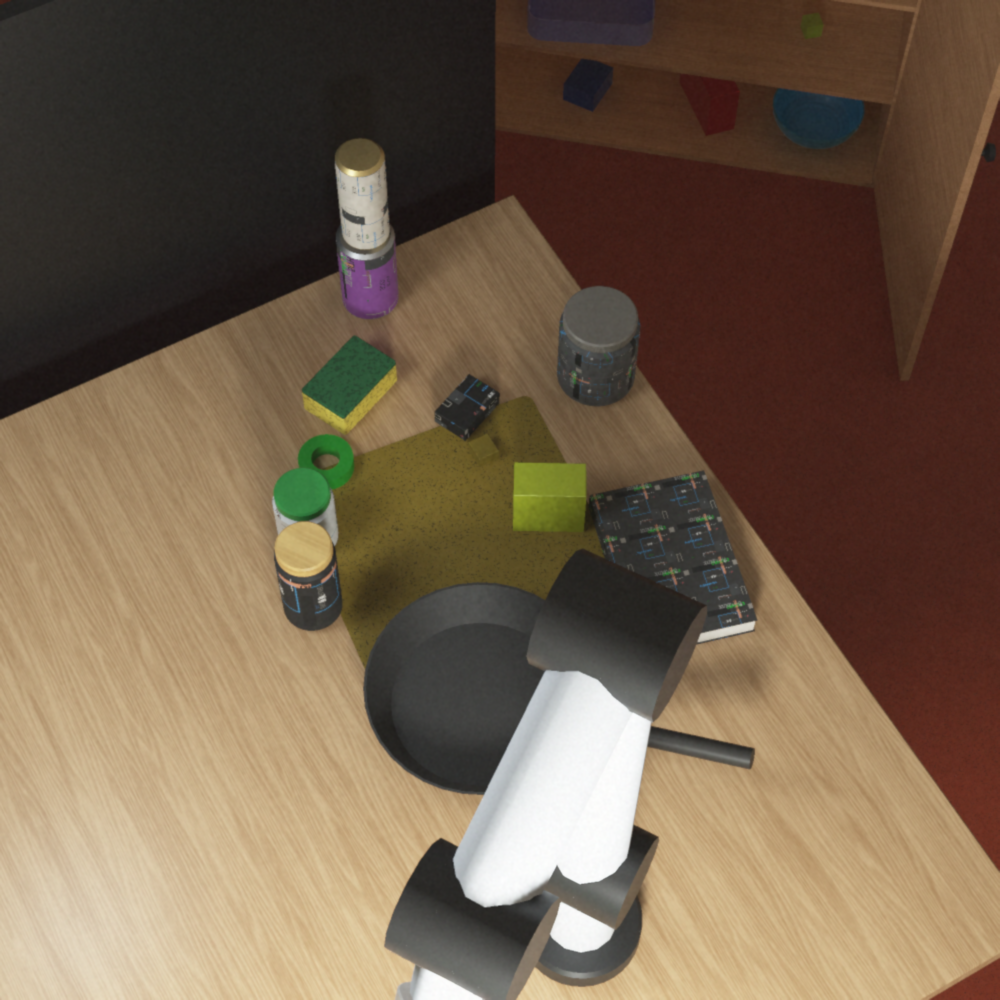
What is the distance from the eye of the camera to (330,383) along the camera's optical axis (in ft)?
7.42

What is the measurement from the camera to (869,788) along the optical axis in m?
2.06

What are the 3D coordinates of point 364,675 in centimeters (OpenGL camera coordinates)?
(-13.9, -18.0, -207.0)

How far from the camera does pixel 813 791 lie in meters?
2.06

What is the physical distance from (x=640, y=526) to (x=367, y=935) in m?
0.53

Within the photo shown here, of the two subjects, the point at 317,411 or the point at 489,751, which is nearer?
the point at 489,751

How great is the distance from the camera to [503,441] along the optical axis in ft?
7.44

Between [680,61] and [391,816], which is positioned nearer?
[391,816]

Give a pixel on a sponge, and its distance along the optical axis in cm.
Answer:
[349, 384], 226.0 cm

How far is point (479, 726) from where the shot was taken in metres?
2.09

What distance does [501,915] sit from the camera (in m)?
1.44

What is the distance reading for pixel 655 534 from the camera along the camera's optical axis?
2178mm

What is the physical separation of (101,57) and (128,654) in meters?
0.62

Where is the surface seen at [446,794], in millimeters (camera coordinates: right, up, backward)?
(-54, -300, -2053)

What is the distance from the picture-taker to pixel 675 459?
2.26 metres

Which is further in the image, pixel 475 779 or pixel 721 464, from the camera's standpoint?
pixel 721 464

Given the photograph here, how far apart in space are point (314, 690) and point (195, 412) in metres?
0.38

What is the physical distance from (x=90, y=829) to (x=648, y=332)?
155.3 cm
